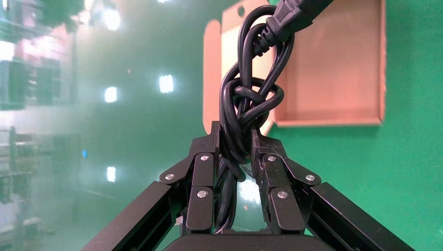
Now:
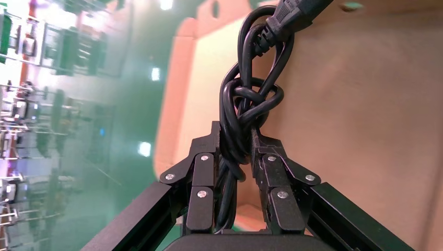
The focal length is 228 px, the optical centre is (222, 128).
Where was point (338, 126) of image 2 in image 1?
[329, 73]
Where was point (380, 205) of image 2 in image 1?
[357, 106]
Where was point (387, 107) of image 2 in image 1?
[351, 58]
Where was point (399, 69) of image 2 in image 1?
[353, 40]
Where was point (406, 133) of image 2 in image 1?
[362, 68]
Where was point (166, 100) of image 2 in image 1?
[205, 86]
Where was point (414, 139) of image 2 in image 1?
[365, 70]
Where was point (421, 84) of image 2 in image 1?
[363, 45]
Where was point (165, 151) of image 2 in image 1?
[211, 122]
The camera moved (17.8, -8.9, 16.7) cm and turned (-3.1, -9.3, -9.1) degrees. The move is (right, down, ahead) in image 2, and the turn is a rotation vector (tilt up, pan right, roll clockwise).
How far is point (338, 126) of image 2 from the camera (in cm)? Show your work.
In image 1: (329, 73)
Lens distortion: small
Corrected for the turn = (329, 73) rotated by (3.1, 9.3, 9.1) degrees = (390, 76)
Disparity in x = 390 - 338 = 52 px
Pixels from centre = 390 - 222 = 168 px
Depth = (focal length * move right - pixels from centre * move ahead) / disparity = (228 * 17.8 - 168 * 16.7) / 52 = (4058.4 - 2805.6) / 52 = 1252.8 / 52 = 24.1 cm
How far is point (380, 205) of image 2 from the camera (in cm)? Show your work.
In image 1: (357, 106)
Lens distortion: small
Corrected for the turn = (357, 106) rotated by (3.1, 9.3, 9.1) degrees = (417, 118)
Disparity in y = 118 - 205 = -87 px
Pixels from centre = 118 - 128 = -10 px
Depth = (focal length * move down - pixels from centre * move ahead) / disparity = (228 * (-8.9) - (-10) * 16.7) / (-87) = (-2029.2 - (-167)) / (-87) = -1862.2 / (-87) = 21.4 cm
